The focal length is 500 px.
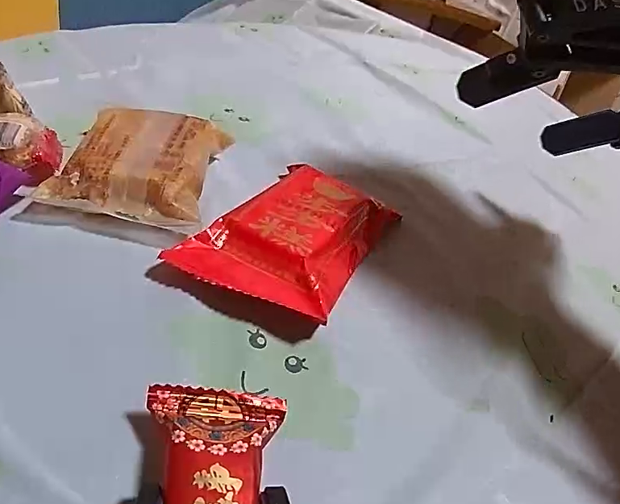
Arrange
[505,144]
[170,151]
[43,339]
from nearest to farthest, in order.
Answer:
[43,339], [170,151], [505,144]

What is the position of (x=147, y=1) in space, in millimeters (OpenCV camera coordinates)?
(-290, -526, 880)

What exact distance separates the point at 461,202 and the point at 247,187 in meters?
0.13

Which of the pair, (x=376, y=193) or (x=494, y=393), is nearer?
(x=494, y=393)

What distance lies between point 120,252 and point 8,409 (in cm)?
7.9

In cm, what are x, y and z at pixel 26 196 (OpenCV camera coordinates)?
(-12.3, -3.0, 19.5)

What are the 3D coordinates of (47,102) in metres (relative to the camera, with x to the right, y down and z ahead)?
(-0.155, -0.102, 0.271)

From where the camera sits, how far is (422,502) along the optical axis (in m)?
0.13

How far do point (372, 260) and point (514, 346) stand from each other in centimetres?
7.3

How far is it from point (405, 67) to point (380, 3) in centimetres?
56.6

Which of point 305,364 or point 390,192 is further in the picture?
point 390,192

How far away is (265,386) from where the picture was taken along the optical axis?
0.15m

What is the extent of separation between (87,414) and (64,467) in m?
0.02

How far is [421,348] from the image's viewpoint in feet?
0.60

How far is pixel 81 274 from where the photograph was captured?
0.545 feet

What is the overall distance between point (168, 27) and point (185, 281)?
36.5 centimetres

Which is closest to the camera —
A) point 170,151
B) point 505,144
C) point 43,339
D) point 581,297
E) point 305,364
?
point 43,339

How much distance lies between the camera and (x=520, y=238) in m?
0.28

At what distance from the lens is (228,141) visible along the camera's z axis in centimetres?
25.6

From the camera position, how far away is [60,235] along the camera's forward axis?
179mm

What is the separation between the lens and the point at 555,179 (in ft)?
1.29

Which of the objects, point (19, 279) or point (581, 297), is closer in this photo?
point (19, 279)

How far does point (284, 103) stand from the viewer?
0.34m
